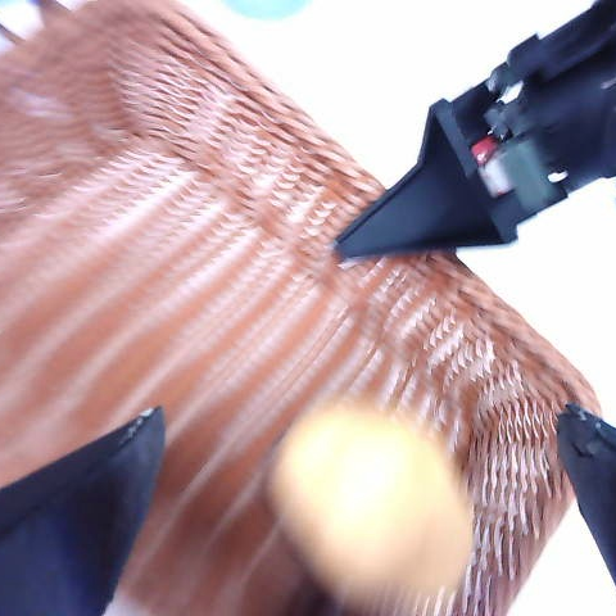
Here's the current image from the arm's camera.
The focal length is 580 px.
**Hey, is the basket at (176, 257) within 30 centimetres of your fingertips right now? True or false?**
True.

**Hey, is the blurred potato at (374, 507) within 5 centimetres of your fingertips right now? True or false?**
True.

